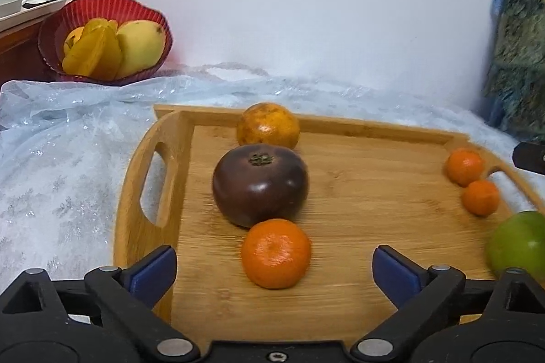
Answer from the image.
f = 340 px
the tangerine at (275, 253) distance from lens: 18 centimetres.
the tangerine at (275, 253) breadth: 4 centimetres.
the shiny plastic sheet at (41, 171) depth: 26 centimetres.
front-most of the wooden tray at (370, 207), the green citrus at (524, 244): The green citrus.
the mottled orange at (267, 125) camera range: 28 centimetres.
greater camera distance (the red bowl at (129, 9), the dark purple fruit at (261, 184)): The red bowl.
